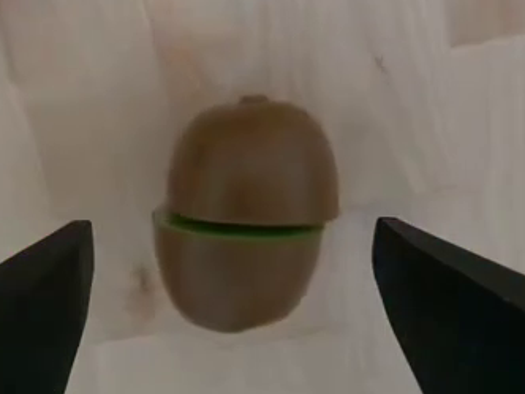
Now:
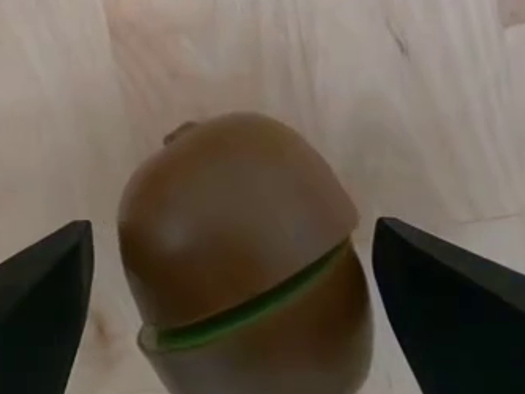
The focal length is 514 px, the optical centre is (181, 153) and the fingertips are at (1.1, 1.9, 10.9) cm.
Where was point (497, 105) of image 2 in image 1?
[448, 110]
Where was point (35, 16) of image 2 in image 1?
[94, 33]
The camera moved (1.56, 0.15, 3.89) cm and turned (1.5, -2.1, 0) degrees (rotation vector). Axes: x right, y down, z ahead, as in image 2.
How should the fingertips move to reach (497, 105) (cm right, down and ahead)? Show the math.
Same point in image 1: (448, 110)
Lens distortion: small
With the camera's turn undone = (448, 110) rotated by (-1.5, 2.1, 0) degrees = (472, 123)
Disparity in x = 472 − 497 = -25 px
Pixels from centre = 472 − 181 = 291 px
Depth = (focal length × move right − pixels from centre × move ahead) ÷ disparity = (514 × 1.56 − 291 × 3.89) ÷ (-25) = (801.84 − 1131.99) ÷ (-25) = -330.15 ÷ (-25) = 13.2 cm
Right of the camera = (x − centre x) × depth ÷ focal length = (497 − 181) × 13.2 ÷ 514 = 8.1 cm
Down from the camera = (y − centre y) × depth ÷ focal length = (105 − 153) × 13.2 ÷ 514 = -1.2 cm
From the fingertips = (right, down, depth) − fingertips = (8.1, -1.2, 13.2) − (1.1, 1.9, 10.9) = (7.0, -3.1, 2.3) cm
Is that point where the fingertips would close? no
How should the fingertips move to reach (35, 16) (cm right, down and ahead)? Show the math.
Same point in image 1: (94, 33)
Lens distortion: small
With the camera's turn undone = (94, 33) rotated by (-1.5, 2.1, 0) degrees = (114, 48)
Disparity in x = 114 − 35 = 79 px
Pixels from centre = 114 − 181 = -67 px
Depth = (focal length × move right − pixels from centre × move ahead) ÷ disparity = (514 × 1.56 − (-67) × 3.89) ÷ 79 = (801.84 − (-260.63)) ÷ 79 = 1062.47 ÷ 79 = 13.4 cm
Right of the camera = (x − centre x) × depth ÷ focal length = (35 − 181) × 13.4 ÷ 514 = -3.8 cm
Down from the camera = (y − centre y) × depth ÷ focal length = (16 − 153) × 13.4 ÷ 514 = -3.6 cm
From the fingertips = (right, down, depth) − fingertips = (-3.8, -3.6, 13.4) − (1.1, 1.9, 10.9) = (-4.9, -5.5, 2.5) cm
Is that point where the fingertips would close? no
